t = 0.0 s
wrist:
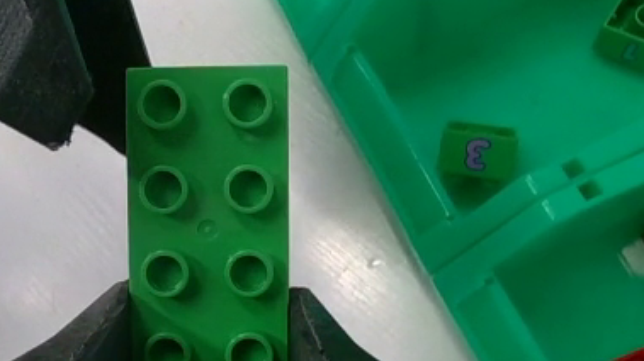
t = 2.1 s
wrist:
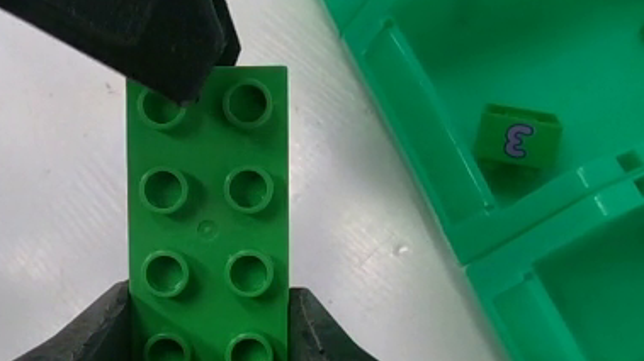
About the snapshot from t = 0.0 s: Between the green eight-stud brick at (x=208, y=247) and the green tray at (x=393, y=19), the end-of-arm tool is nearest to the green eight-stud brick.
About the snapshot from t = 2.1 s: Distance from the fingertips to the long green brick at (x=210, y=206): 0.036 m.
